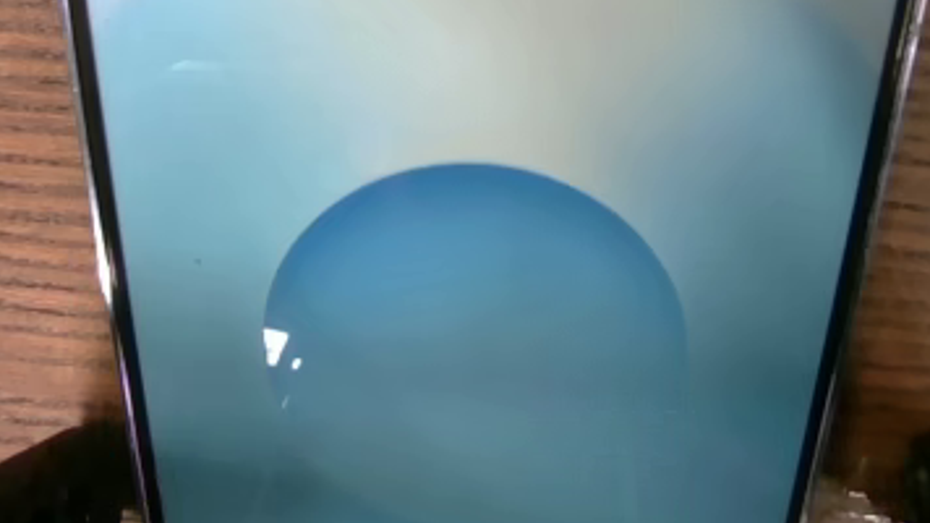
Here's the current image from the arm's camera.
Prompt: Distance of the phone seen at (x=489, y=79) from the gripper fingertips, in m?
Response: 0.047

